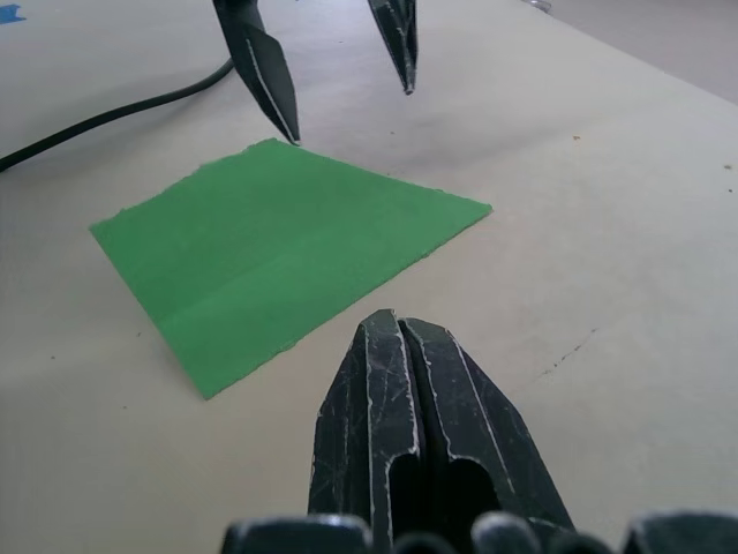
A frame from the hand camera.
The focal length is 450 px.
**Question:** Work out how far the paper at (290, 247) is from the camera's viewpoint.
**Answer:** Approximately 185 mm.

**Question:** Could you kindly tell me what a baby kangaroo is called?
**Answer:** A baby kangaroo is called a joey.

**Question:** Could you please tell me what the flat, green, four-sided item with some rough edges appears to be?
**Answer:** It appears to be a piece of green paper.

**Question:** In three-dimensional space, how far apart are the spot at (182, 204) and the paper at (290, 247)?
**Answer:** Approximately 66 mm.

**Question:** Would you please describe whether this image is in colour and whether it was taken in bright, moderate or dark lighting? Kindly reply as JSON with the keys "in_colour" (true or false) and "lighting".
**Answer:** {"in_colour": true, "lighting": "moderate"}

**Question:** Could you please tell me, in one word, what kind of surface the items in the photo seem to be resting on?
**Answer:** Table

